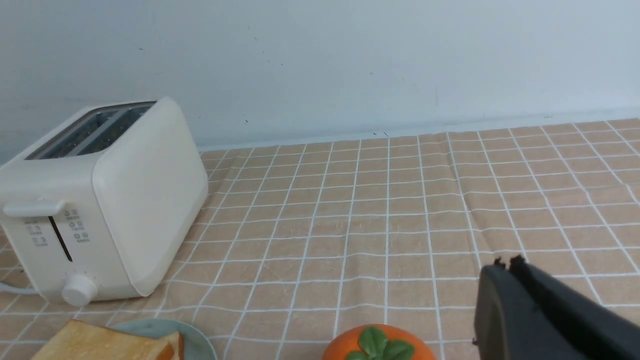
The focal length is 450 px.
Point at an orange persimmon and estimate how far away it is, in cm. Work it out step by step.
Pixel: (376, 341)
Endpoints: (331, 342), (423, 342)
Apparent size = 423 - 331 = 92 px
True size ≈ 6.8 cm
Depth = focal length · true size / apparent size = 450 · 6.8 / 92 = 33.3 cm
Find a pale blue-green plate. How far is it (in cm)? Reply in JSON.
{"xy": [152, 328], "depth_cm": 43.9}
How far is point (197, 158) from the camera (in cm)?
60.5
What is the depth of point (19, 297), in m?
0.54
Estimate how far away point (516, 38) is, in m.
0.70
